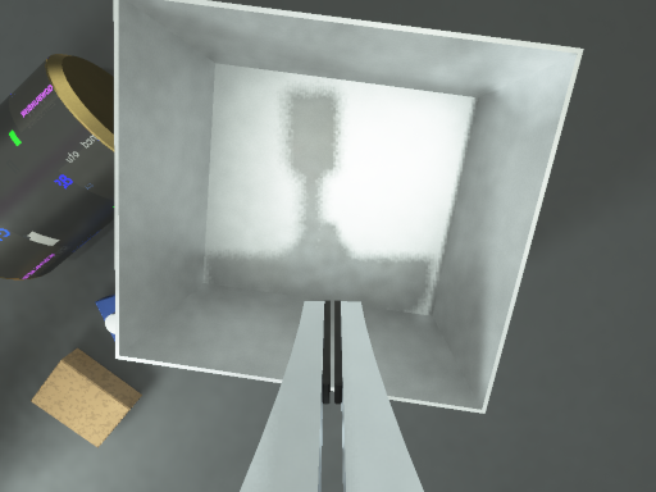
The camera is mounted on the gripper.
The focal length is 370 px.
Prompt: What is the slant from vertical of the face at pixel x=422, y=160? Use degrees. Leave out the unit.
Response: 90

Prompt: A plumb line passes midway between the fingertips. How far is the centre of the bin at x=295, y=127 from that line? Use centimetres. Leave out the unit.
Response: 2

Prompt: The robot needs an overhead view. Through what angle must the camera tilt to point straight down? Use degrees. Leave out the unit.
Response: 14

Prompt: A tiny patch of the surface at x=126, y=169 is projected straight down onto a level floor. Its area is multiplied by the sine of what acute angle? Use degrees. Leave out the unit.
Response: 0

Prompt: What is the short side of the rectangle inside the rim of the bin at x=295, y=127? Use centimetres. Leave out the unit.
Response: 14

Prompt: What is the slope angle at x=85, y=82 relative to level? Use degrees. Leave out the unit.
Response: 90

